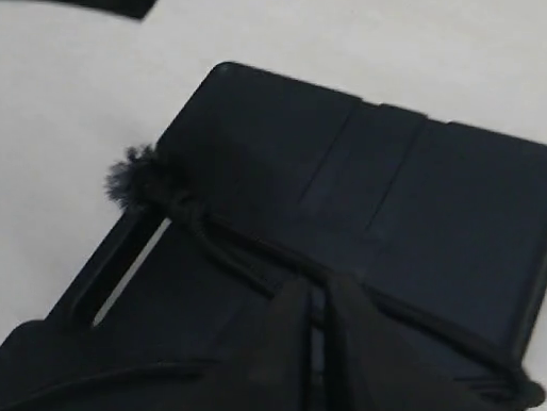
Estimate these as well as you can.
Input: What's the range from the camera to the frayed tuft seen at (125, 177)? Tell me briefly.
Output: Close to 29 cm.
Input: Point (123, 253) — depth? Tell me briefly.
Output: Depth: 30 cm.
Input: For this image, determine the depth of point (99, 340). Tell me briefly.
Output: It's about 25 cm away.
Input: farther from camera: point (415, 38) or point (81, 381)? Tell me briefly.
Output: I think point (415, 38).
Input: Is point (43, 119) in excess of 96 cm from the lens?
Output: no
